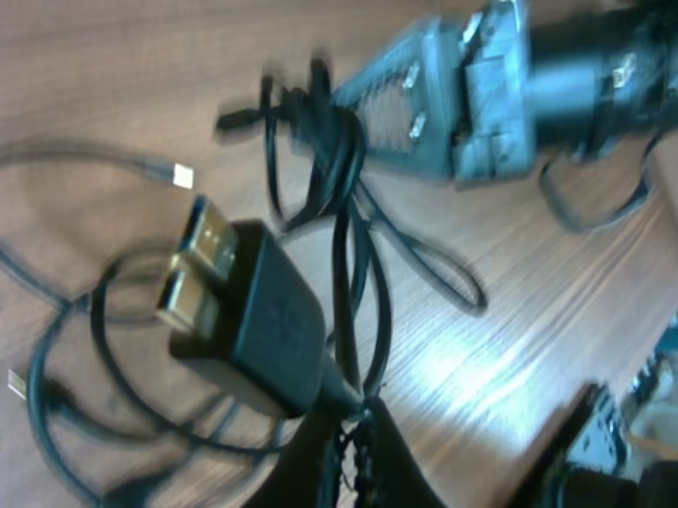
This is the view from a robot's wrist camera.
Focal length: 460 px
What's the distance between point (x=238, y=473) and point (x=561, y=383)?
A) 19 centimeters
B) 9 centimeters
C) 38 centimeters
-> C) 38 centimeters
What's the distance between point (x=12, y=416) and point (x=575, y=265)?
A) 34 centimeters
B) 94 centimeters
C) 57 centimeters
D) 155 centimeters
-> C) 57 centimeters
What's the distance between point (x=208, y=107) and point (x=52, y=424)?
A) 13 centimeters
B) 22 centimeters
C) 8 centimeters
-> B) 22 centimeters
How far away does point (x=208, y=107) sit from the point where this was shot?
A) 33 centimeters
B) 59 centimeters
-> A) 33 centimeters
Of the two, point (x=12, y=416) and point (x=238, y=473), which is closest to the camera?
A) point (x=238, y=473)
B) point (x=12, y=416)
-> B) point (x=12, y=416)
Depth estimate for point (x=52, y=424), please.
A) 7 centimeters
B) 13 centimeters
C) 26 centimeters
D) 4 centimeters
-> C) 26 centimeters
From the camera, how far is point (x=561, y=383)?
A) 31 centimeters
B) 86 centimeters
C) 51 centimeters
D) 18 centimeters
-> C) 51 centimeters
